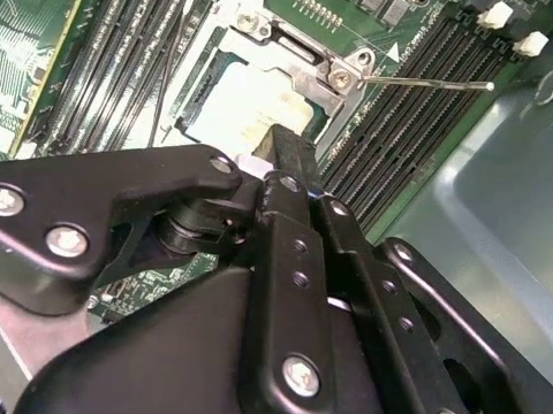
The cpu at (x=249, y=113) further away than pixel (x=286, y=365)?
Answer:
yes
